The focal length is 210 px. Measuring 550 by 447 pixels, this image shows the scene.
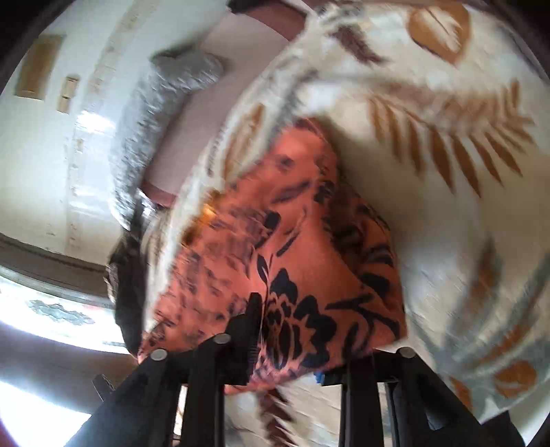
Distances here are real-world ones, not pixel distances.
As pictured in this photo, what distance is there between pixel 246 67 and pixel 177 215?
1.523 feet

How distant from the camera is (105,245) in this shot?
3.698 feet

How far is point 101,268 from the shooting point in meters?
1.079

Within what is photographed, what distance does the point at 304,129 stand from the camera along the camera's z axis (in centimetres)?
18.4

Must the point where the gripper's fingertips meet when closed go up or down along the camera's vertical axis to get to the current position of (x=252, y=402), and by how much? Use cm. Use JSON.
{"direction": "down", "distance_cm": 14.3}

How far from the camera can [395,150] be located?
132 millimetres

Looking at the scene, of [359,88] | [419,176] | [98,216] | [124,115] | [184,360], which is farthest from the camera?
[98,216]

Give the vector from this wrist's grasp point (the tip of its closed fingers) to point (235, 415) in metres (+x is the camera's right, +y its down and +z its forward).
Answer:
(-0.057, 0.188, 0.072)

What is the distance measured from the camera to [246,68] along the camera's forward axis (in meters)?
0.416

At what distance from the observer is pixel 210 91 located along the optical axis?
0.445 meters

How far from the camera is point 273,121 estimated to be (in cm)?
30.0

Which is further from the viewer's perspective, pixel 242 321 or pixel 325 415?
pixel 325 415

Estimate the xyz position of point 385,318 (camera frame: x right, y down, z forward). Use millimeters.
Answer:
(44, 31, 75)

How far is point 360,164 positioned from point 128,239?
35.54 inches

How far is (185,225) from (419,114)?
1.653ft

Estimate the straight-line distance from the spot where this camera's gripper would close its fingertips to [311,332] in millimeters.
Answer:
52

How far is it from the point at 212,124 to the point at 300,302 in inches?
23.66

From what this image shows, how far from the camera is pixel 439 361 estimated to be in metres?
0.085

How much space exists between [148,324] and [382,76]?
85.8 cm

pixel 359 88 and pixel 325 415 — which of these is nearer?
pixel 325 415

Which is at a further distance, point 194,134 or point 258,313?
point 194,134

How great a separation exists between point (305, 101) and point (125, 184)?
607mm

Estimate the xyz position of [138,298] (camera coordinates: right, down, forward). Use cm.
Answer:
(-56.2, 22.5, 68.7)

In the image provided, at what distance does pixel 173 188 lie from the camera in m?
0.653

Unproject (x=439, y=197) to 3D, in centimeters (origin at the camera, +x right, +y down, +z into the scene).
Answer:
(10.4, -2.9, 10.6)

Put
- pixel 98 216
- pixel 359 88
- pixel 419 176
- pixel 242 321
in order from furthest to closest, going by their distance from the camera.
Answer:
1. pixel 98 216
2. pixel 359 88
3. pixel 419 176
4. pixel 242 321

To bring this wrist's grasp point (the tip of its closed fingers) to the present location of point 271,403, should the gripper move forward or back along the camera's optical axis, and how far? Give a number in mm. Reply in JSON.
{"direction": "forward", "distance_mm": 40}
